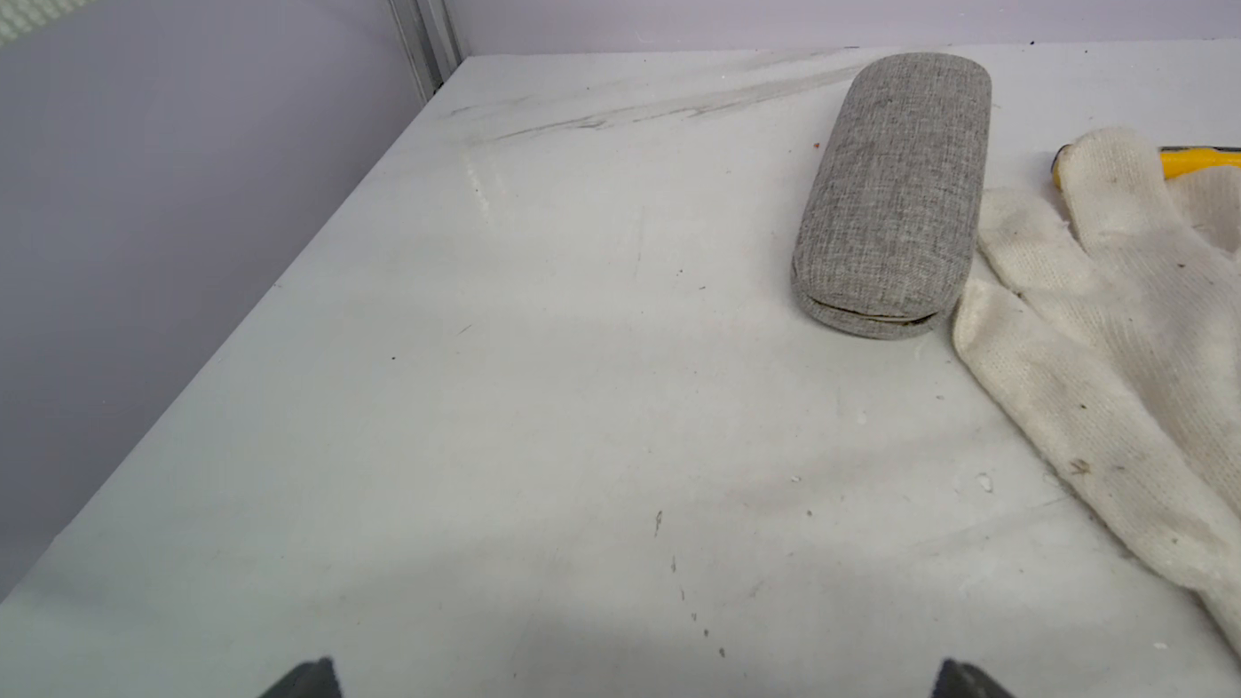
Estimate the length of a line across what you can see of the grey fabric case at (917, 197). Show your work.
Real size: about 5.7 cm
Edges: (816, 174), (977, 211)
Size in the image = sqrt((977 - 816)^2 + (211 - 174)^2) = 165 px
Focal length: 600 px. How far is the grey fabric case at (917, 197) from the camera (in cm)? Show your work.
Distance = focal length * real size / size in the image = 600 * 5.7 / 165 = 20.7 cm
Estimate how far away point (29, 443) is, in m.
0.226
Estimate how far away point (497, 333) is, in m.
0.242
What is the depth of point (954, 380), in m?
0.200
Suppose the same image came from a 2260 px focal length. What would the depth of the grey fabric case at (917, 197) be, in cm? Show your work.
Distance = focal length * real size / size in the image = 2260 * 5.7 / 165 = 78.1 cm
